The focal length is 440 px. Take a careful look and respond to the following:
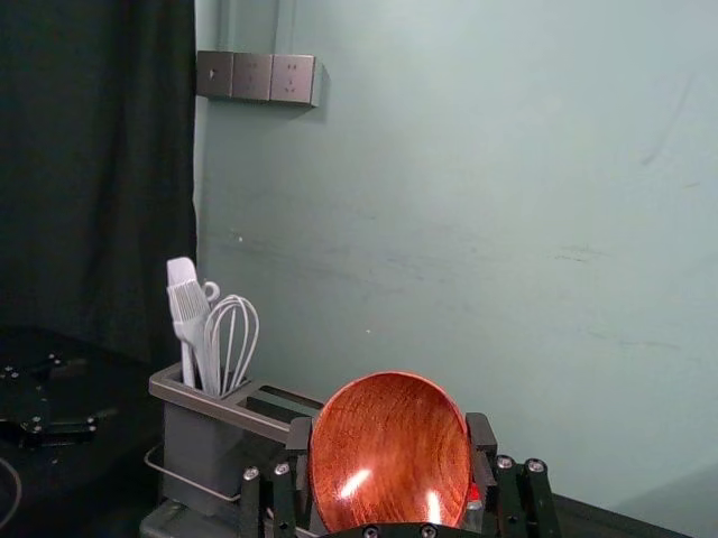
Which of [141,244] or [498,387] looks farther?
[141,244]

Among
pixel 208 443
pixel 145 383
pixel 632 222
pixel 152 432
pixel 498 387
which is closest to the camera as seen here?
pixel 208 443

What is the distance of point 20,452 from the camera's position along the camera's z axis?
19.53 inches

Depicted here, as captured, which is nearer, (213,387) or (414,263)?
(213,387)

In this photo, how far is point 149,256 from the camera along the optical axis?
0.952 meters

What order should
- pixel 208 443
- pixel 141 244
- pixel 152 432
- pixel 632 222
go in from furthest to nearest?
pixel 141 244 > pixel 632 222 > pixel 152 432 > pixel 208 443

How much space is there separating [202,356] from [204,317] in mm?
34

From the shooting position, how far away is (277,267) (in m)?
0.967

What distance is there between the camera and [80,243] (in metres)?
0.851

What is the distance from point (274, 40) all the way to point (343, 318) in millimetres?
583

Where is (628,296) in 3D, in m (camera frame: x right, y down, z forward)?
(0.469, 0.046, 0.760)

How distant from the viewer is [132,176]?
89.1 cm

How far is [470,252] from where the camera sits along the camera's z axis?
0.832 metres

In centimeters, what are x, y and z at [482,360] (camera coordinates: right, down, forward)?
(24.3, 17.7, 86.2)

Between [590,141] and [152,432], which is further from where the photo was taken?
[590,141]

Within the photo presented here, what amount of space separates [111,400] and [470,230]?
0.650 metres

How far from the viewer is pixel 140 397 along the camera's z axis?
2.129ft

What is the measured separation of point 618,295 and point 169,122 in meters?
0.925

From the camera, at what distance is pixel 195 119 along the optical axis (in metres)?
0.950

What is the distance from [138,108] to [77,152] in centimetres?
14.7

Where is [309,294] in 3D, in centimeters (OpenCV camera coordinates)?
(-10.6, 5.2, 95.5)

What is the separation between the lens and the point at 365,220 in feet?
2.905

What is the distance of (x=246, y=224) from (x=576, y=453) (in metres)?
0.813
